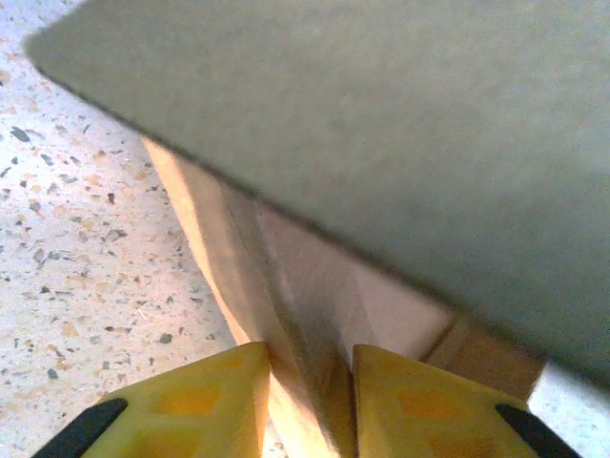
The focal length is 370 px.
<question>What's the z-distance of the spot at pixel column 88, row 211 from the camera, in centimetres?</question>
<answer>Depth: 11.3 centimetres.</answer>
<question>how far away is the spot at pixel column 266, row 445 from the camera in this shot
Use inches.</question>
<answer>It's about 5.1 inches away.</answer>
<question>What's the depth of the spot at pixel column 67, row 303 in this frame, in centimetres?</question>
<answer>I'd estimate 10.5 centimetres.</answer>
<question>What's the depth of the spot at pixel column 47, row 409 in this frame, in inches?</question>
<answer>The camera is 3.8 inches from the spot at pixel column 47, row 409.</answer>
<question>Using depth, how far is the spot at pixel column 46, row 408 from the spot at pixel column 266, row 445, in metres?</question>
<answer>Just about 0.070 metres.</answer>
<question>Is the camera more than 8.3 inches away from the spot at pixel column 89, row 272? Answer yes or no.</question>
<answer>no</answer>
